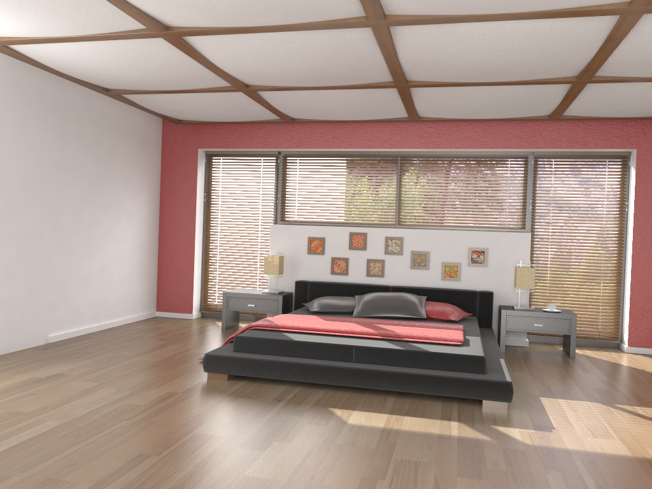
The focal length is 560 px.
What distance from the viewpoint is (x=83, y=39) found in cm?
382

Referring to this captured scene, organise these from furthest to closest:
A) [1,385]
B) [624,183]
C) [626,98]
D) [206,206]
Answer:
[206,206]
[624,183]
[626,98]
[1,385]

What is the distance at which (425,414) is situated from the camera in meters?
3.53

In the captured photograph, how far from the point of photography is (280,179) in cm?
691

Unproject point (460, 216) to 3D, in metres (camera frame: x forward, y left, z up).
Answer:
(6.39, -1.52, 0.31)

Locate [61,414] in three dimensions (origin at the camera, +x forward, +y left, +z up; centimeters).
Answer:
(328, 154, -99)

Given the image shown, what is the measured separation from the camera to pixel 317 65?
410cm

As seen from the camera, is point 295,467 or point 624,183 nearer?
point 295,467

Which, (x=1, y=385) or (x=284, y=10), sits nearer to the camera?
(x=284, y=10)

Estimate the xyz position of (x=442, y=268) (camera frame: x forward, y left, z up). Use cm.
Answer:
(616, -127, -26)

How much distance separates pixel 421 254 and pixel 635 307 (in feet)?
7.33

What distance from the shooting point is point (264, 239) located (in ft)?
22.8

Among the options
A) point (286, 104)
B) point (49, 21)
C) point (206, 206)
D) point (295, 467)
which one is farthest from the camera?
point (206, 206)

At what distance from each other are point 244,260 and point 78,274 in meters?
2.04

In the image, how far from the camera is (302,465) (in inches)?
106

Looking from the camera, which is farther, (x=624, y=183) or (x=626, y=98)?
(x=624, y=183)

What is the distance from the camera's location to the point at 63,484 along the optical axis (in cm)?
239

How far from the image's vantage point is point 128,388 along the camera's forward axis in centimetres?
387

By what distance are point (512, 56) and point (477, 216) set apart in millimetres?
2823

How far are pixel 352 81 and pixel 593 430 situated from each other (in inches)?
121

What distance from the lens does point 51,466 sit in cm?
256

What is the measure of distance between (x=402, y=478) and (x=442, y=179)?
4.37 meters

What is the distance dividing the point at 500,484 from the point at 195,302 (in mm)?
5099
